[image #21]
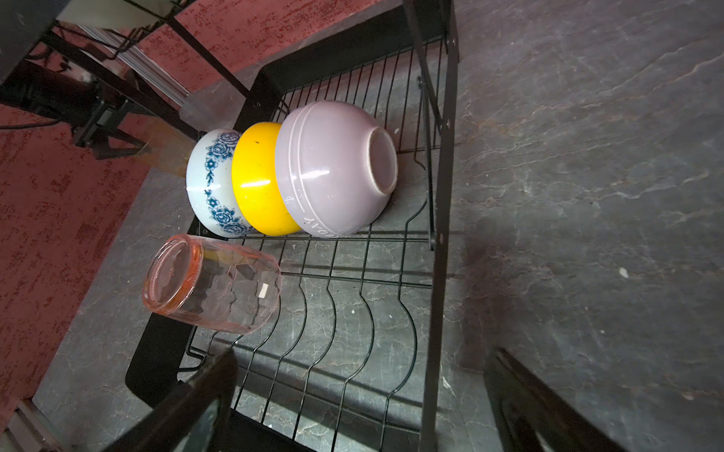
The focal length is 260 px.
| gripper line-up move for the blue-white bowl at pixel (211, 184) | 14 centimetres to the left, 1 centimetre up |
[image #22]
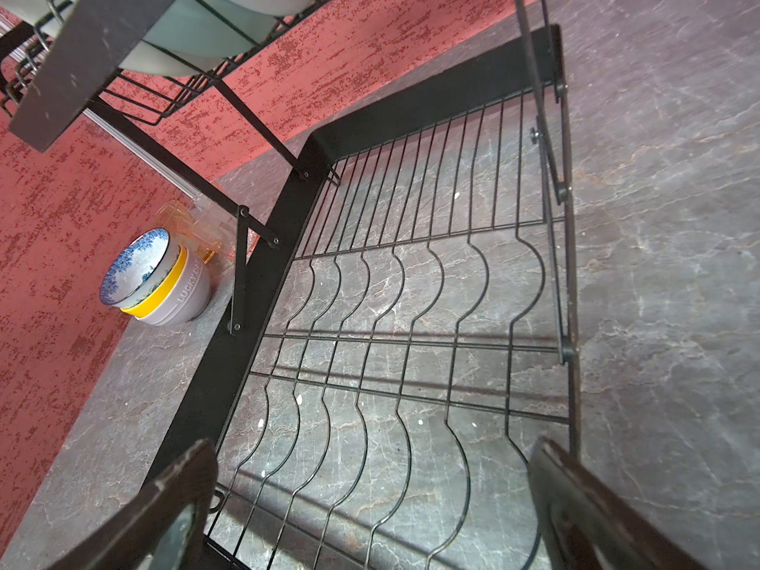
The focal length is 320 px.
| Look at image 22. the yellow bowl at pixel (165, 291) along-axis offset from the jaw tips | 31 centimetres |
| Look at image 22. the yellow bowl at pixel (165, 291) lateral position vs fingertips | 26 centimetres to the left |
